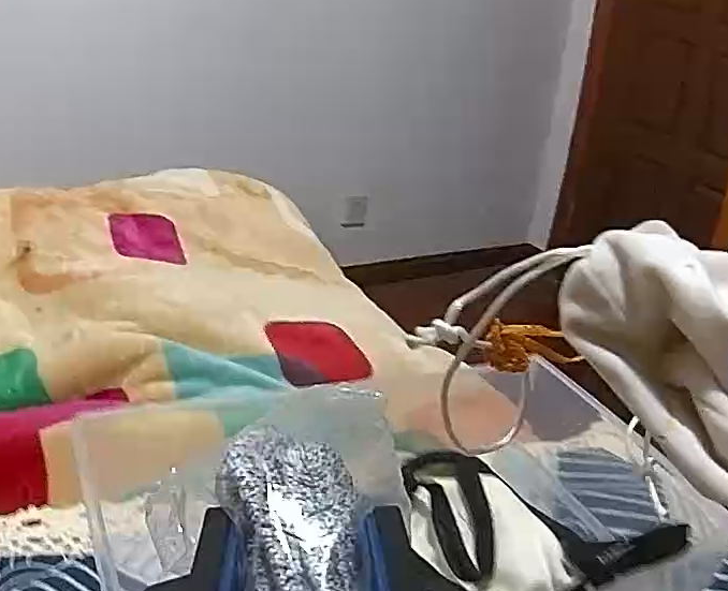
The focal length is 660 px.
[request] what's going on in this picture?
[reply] a gripper holds a clear plastic packet with something speckled grey inside, over a clear plastic bin with fabric bags nearby and a colorful blanket behind.
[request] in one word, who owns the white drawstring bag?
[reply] unknown
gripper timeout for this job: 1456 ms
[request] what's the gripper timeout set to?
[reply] 1456 ms
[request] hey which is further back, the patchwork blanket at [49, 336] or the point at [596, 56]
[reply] the point at [596, 56]
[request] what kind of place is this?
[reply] it looks like a bedroom with a pale wall and a brown wooden door.
